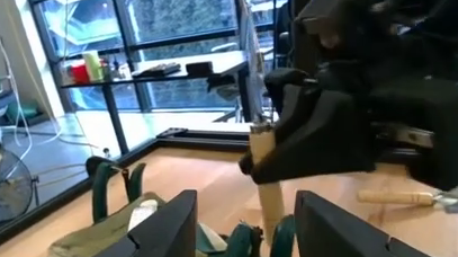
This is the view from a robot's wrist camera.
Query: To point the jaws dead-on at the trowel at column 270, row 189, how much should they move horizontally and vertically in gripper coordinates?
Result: Right 1.2 inches and down 2.5 inches
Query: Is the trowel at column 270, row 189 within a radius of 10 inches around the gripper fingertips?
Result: Yes
